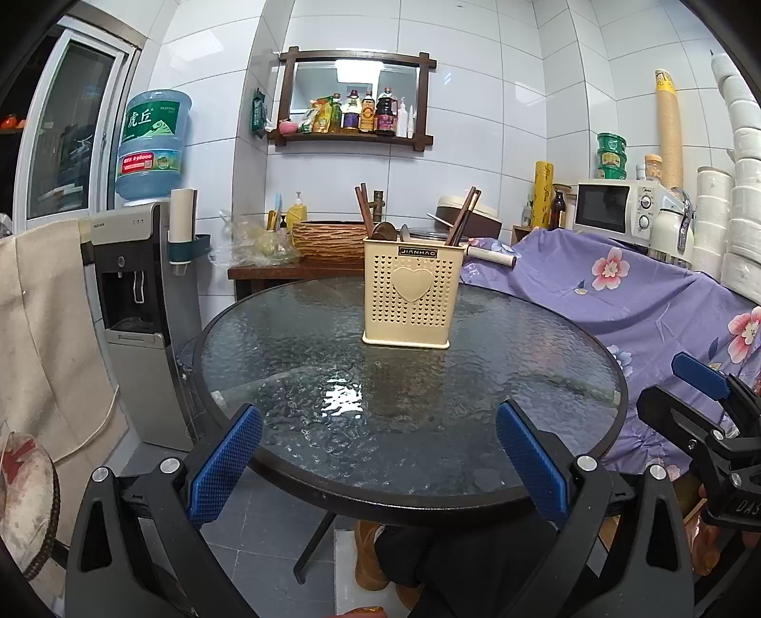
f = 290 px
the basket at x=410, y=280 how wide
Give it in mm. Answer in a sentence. The span of the basket at x=410, y=280 from edge to edge is 131 mm.
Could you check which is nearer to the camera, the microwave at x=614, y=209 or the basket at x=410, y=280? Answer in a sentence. Of the microwave at x=614, y=209 and the basket at x=410, y=280, the one in front from the camera's view is the basket.
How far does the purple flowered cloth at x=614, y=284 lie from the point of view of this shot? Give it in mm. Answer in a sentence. The distance between the lens and the purple flowered cloth at x=614, y=284 is 711 mm.
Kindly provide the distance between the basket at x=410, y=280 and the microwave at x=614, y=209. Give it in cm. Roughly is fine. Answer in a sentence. distance from the basket at x=410, y=280 to the microwave at x=614, y=209 is roughly 100 cm
